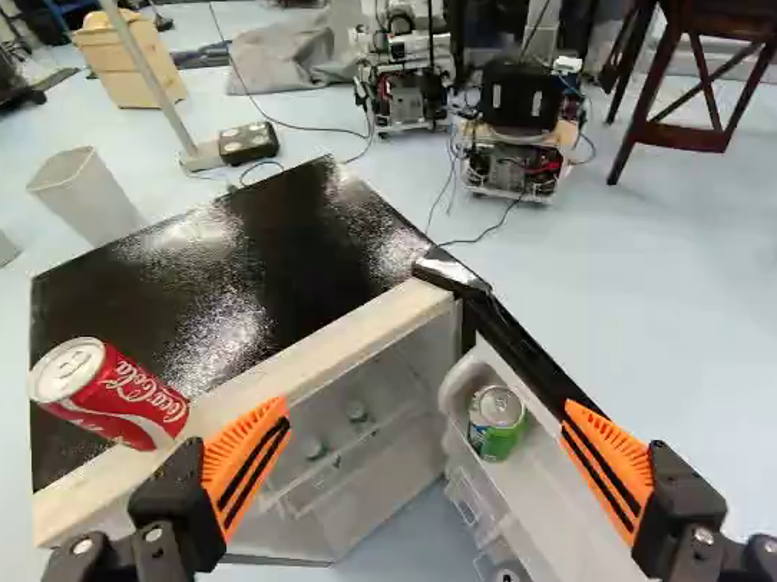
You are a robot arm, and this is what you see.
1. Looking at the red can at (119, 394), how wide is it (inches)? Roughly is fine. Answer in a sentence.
The estimated width of the red can at (119, 394) is 2 in.
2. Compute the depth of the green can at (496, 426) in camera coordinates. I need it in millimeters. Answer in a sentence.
In camera coordinates, the green can at (496, 426) has a depth of 359 mm.
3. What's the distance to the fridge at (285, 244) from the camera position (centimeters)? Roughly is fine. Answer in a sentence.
The distance from the camera to the fridge at (285, 244) is 46 cm.
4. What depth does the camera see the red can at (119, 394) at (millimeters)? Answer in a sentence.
The range from the camera to the red can at (119, 394) is 253 mm.
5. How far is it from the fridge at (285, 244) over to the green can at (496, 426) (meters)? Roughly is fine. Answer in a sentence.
The real-world distance between the fridge at (285, 244) and the green can at (496, 426) is approximately 0.36 m.
